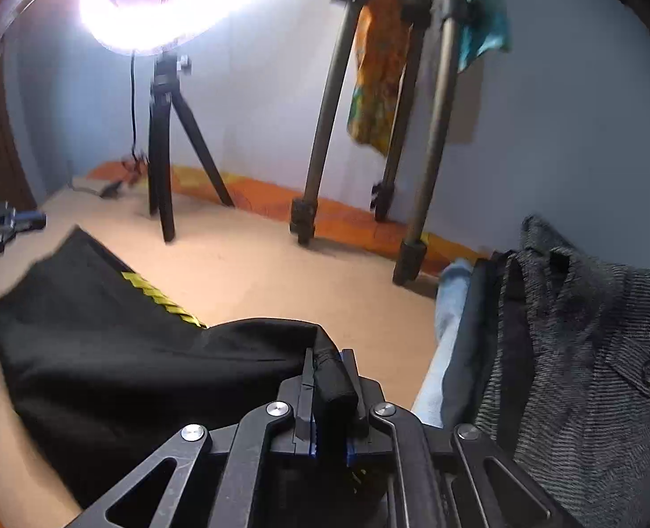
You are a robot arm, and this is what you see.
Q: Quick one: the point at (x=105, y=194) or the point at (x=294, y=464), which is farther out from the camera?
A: point at (x=105, y=194)
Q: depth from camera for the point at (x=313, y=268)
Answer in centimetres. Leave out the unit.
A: 27
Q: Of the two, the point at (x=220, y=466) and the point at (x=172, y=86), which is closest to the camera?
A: point at (x=220, y=466)
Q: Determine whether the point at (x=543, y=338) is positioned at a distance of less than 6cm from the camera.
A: No
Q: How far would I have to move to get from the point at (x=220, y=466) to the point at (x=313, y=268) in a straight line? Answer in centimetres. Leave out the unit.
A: 22
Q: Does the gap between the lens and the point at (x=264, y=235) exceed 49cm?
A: No
